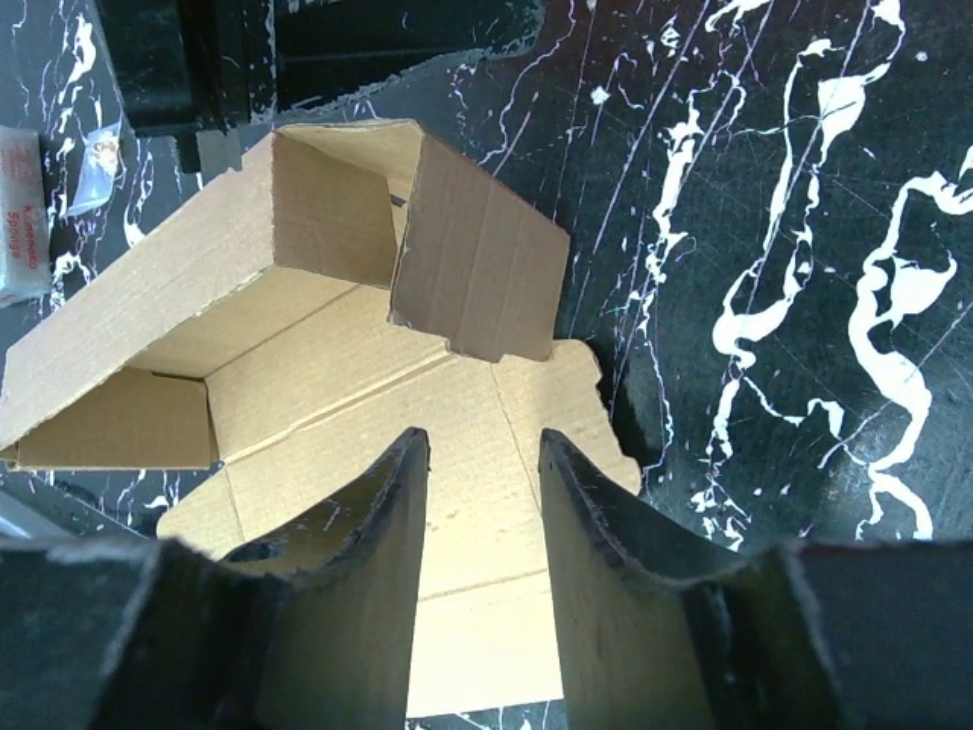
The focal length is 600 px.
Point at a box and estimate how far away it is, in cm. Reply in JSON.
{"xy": [25, 262], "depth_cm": 38.6}
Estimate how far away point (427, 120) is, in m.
0.256
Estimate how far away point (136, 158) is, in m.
0.356
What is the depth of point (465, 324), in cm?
17.6
